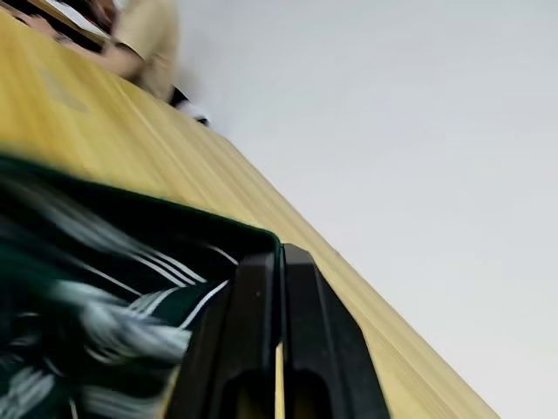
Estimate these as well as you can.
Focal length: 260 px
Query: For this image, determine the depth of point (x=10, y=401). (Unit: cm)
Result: Roughly 13.8 centimeters from the viewpoint.
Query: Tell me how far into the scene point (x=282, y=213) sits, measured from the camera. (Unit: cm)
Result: It's roughly 73.9 centimeters from the lens.
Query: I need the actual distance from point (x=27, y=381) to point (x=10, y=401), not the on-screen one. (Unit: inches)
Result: The distance is about 0.5 inches.
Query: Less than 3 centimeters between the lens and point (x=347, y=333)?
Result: no
